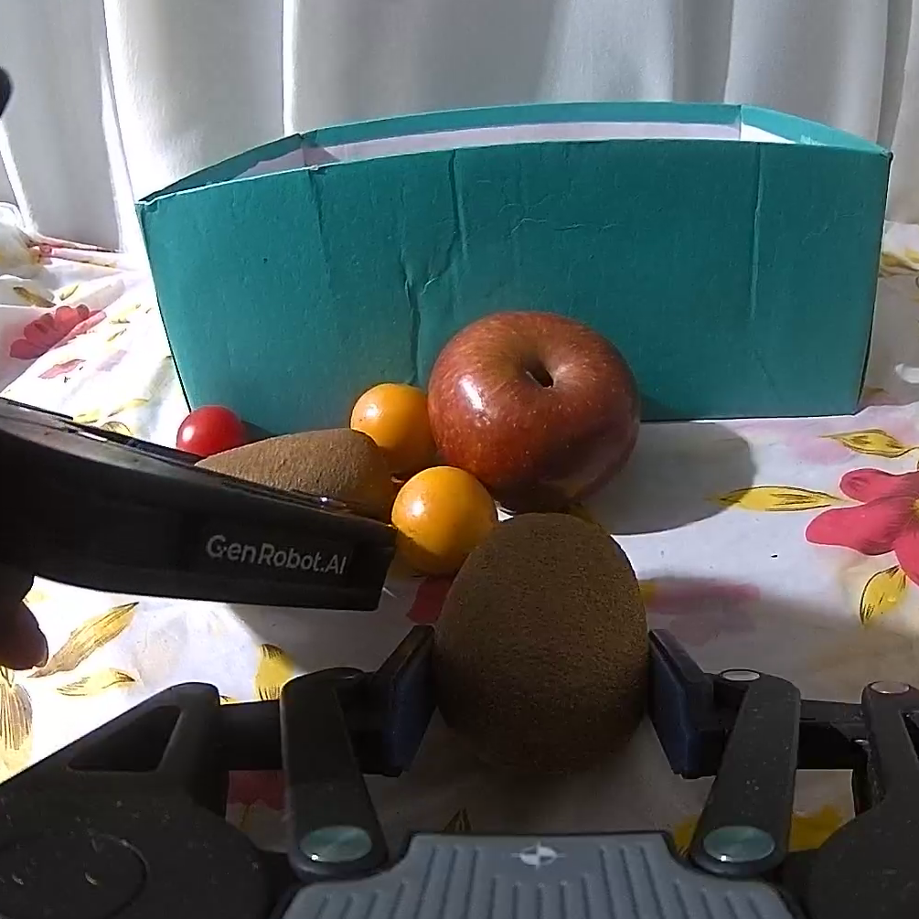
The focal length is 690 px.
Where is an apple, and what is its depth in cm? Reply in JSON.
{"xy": [530, 395], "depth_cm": 19.4}
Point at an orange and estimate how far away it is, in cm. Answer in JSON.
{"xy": [444, 510], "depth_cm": 18.7}
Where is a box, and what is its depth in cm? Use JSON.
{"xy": [713, 238], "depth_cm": 22.1}
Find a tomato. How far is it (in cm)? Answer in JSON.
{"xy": [210, 432], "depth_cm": 24.5}
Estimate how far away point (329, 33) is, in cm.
41.0
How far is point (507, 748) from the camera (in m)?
0.116
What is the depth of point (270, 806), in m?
0.125
